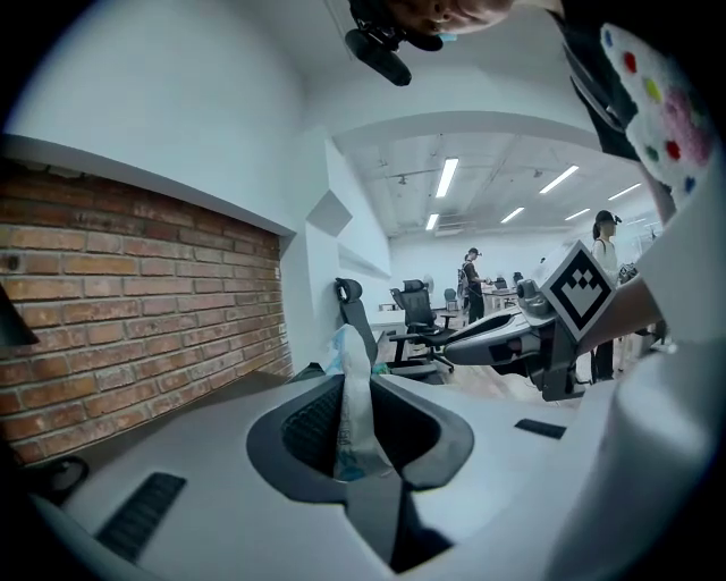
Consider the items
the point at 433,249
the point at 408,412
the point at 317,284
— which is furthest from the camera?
the point at 433,249

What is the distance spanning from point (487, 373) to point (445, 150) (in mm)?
3436

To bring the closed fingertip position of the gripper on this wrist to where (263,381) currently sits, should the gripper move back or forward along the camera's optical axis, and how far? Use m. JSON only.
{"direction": "forward", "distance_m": 0.462}

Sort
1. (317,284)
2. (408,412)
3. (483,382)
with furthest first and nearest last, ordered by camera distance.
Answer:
(483,382), (317,284), (408,412)

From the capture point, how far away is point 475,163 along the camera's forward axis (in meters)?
2.542

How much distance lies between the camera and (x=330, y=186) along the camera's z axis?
0.839 m

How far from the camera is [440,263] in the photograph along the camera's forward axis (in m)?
4.930

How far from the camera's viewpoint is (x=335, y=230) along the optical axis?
118.1cm

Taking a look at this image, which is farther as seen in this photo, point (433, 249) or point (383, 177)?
point (433, 249)

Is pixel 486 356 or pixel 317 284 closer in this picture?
pixel 486 356

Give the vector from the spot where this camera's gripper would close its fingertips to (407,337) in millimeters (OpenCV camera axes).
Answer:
(368, 335, 1255)

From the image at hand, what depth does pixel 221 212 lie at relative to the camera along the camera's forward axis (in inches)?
20.41

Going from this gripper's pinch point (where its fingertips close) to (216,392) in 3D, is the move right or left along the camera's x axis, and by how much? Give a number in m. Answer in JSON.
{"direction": "left", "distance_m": 0.539}

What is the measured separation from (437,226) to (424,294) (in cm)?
349.5

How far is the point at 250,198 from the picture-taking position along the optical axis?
570mm

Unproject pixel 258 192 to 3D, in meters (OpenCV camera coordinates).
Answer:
(-0.453, -0.429, 0.612)

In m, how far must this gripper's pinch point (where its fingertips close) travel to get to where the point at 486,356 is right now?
0.141

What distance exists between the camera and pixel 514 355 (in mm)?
143

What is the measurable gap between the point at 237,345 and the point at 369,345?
2.597ft

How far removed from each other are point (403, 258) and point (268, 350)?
16.088 feet

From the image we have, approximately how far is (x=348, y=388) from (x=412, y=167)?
363.9 centimetres

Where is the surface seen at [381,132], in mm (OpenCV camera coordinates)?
(135, -1121, 941)

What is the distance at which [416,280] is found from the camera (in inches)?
94.99

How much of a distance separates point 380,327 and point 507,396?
1405mm

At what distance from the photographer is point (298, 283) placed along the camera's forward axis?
2.918ft

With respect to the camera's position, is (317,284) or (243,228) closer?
(243,228)

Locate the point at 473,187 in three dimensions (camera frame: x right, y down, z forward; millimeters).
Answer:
(2747, -2559, 3406)
